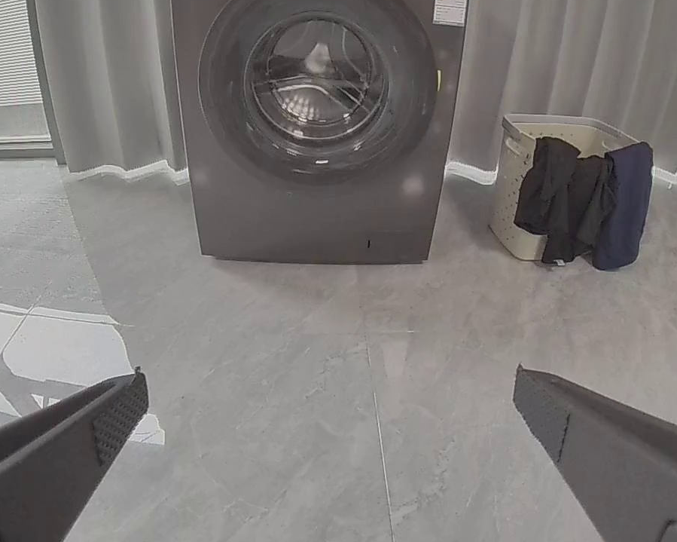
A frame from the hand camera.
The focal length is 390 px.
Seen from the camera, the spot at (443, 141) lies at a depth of 81.3 centimetres.
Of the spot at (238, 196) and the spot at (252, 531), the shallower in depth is the spot at (252, 531).
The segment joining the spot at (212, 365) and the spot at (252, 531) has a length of 32.9 centimetres.
